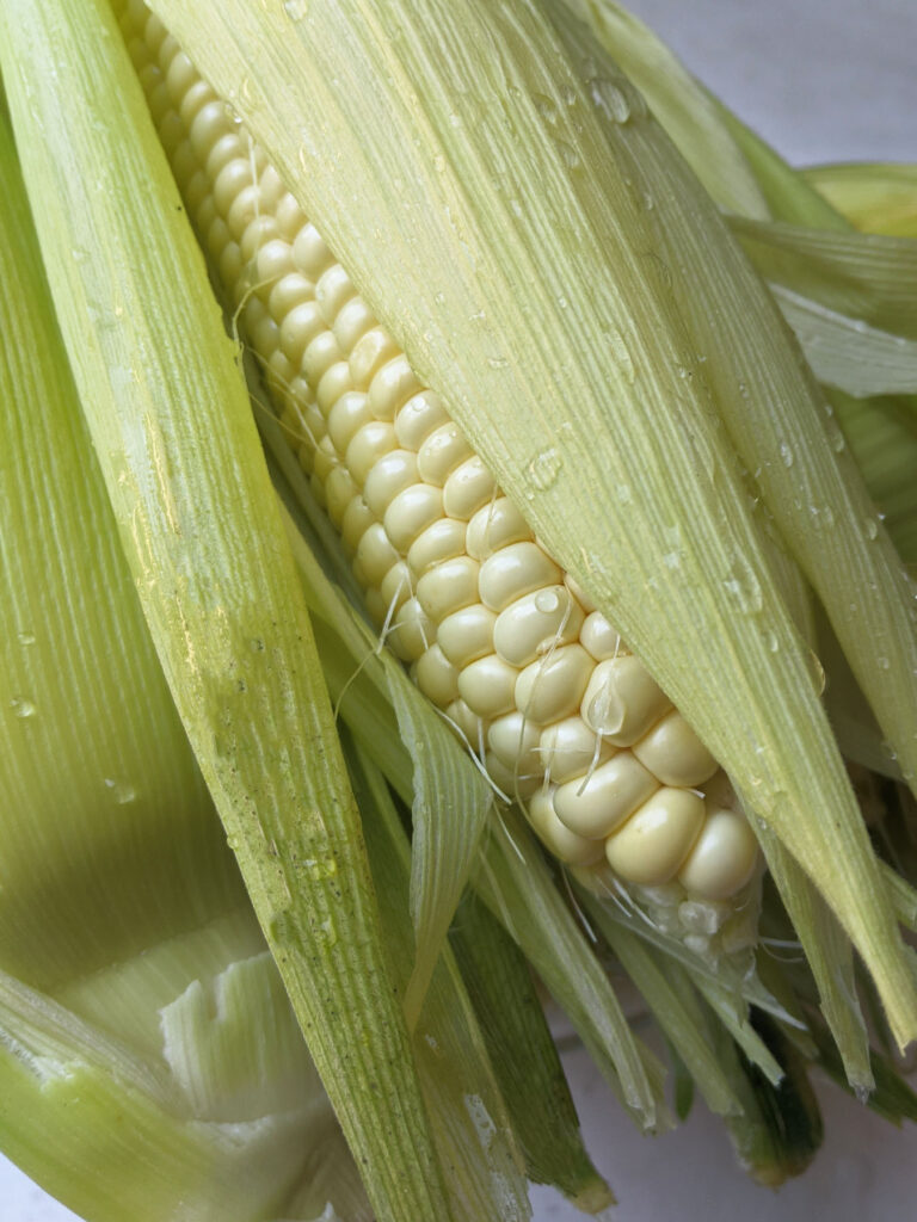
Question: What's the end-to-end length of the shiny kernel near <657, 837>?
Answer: 1.1 cm

